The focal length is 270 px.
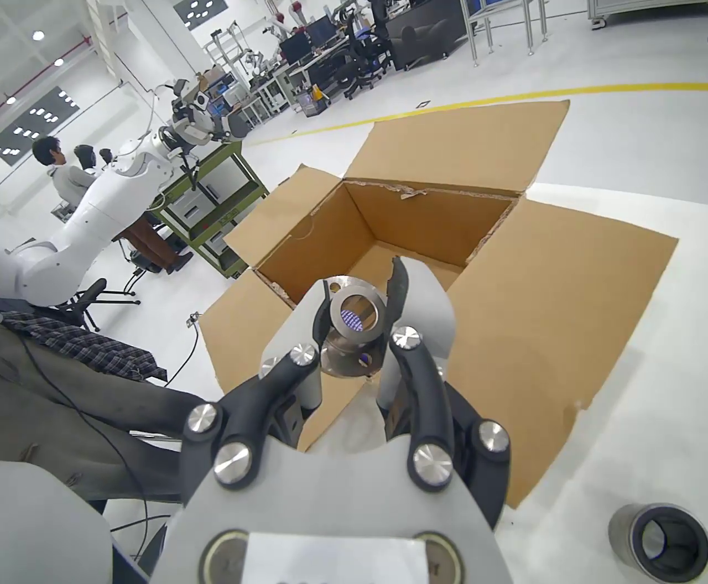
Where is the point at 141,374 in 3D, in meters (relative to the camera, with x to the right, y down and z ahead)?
(-0.579, 0.256, 0.752)

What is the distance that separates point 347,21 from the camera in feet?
11.946

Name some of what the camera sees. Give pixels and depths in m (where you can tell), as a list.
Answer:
- flanged metal fitting [354,317]: 0.122 m
- green cart [216,193]: 1.903 m
- short metal sleeve [658,539]

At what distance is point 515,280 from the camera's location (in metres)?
0.209

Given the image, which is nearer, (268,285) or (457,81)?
(268,285)

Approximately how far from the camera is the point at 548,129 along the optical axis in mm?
255

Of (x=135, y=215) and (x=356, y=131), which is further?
(x=356, y=131)

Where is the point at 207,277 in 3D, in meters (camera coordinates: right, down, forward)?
(-1.123, -0.069, 2.202)

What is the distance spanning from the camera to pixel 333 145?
9.951 feet

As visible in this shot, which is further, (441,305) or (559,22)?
(559,22)

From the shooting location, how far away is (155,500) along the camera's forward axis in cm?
74.8

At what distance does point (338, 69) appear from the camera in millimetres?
3904

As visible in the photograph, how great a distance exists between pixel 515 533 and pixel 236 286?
1.472 feet

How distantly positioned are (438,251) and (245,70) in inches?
236.68

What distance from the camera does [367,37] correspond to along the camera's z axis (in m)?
3.611

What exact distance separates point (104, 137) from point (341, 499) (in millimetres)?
6431

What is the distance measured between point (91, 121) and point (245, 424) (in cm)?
651.6

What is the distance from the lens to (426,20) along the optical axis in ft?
9.938
